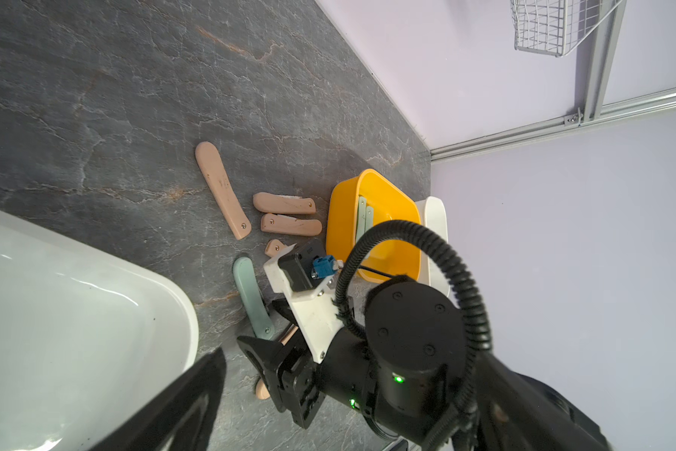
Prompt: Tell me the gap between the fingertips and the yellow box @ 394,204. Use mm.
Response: 442 millimetres

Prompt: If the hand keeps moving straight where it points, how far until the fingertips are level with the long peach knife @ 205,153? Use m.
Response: 0.20 metres

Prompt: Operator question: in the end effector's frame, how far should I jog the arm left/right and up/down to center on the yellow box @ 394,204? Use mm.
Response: right by 109 millimetres / down by 111 millimetres

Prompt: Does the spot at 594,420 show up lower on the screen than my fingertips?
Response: yes

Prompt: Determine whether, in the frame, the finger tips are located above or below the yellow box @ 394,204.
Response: below

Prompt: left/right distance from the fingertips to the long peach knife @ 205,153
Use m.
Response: left by 0.14 metres

